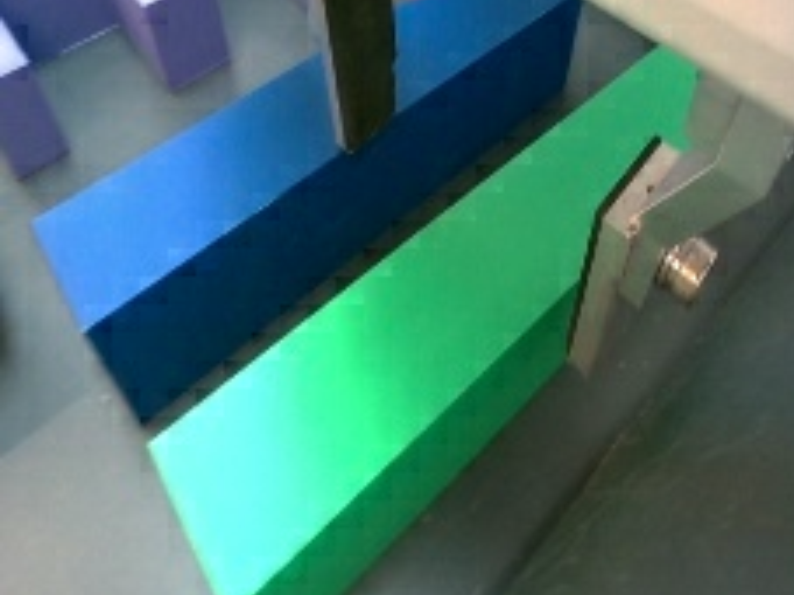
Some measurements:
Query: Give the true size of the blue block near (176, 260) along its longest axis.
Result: approximately 191 millimeters
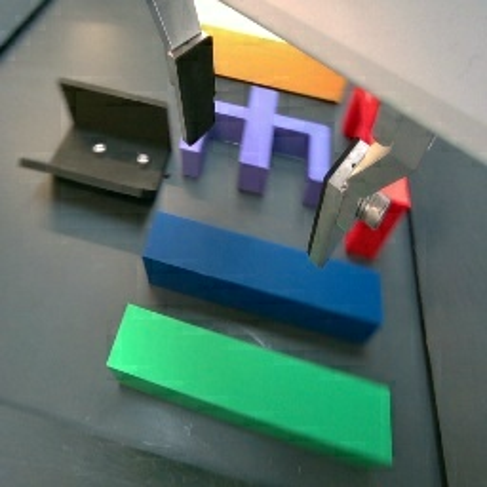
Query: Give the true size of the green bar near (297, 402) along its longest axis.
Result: approximately 198 millimeters
